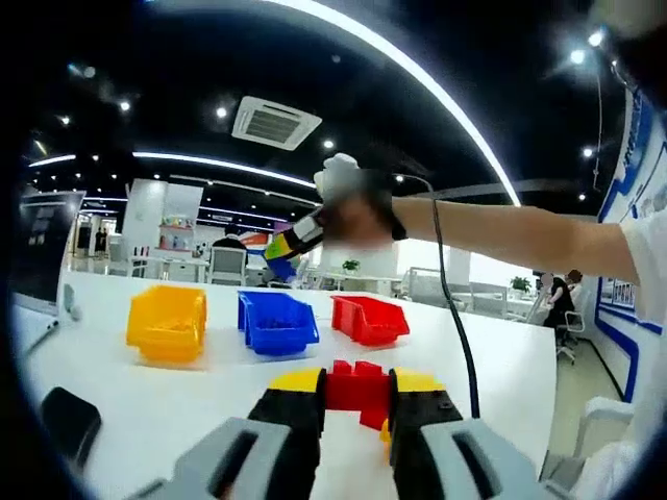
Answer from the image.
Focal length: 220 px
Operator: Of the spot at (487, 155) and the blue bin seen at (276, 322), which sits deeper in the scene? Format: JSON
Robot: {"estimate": "spot at (487, 155)"}
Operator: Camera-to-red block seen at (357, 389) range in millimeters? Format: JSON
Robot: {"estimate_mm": 95}
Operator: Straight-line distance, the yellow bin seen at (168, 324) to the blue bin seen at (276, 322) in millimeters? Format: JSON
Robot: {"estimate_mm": 234}
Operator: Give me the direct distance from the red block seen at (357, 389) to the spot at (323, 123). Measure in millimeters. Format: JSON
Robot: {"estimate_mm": 3076}
